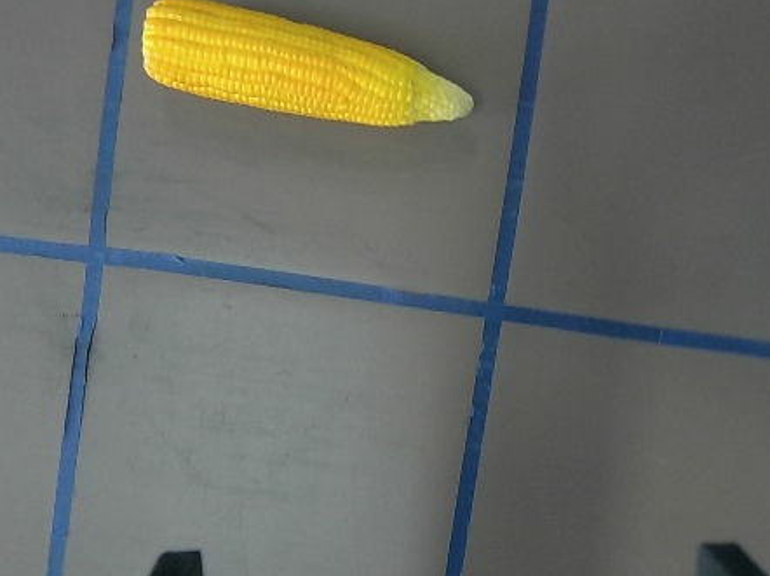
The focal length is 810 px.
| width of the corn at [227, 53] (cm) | 4.8 |
